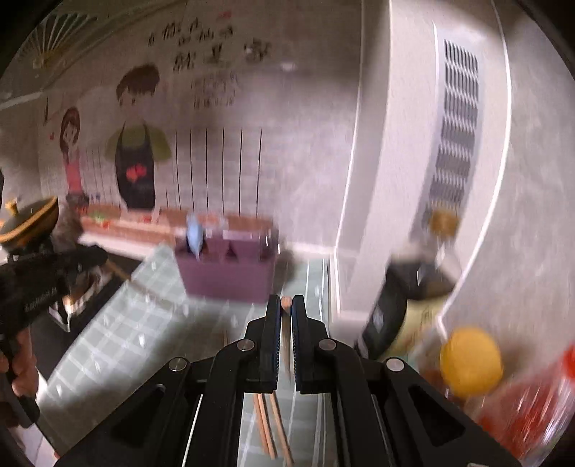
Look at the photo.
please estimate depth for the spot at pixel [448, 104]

168 mm from the camera.

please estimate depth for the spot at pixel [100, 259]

155 mm from the camera.

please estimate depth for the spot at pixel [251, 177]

454 mm from the camera.

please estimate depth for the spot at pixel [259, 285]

395 mm from the camera.

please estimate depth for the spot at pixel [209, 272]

379 mm from the camera.

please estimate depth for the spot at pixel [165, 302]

393 mm from the camera.

